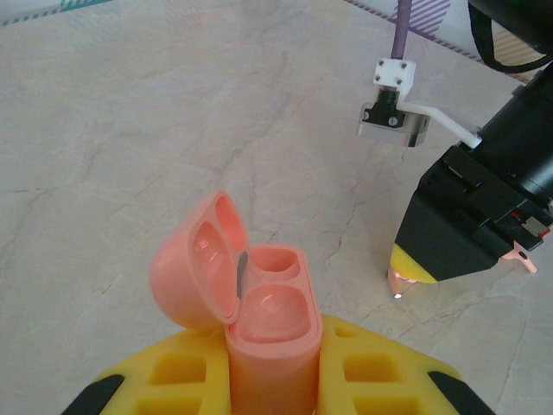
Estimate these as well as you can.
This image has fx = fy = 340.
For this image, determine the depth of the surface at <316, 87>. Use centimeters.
41.4cm, roughly.
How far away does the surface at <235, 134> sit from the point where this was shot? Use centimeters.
34.0cm or so.
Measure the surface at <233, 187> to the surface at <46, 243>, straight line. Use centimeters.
About 14.6cm.
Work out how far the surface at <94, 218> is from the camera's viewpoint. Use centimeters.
Estimated at 25.8cm.
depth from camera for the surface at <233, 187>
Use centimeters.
It's 29.7cm away.
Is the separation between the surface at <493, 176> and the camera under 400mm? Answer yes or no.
Yes.
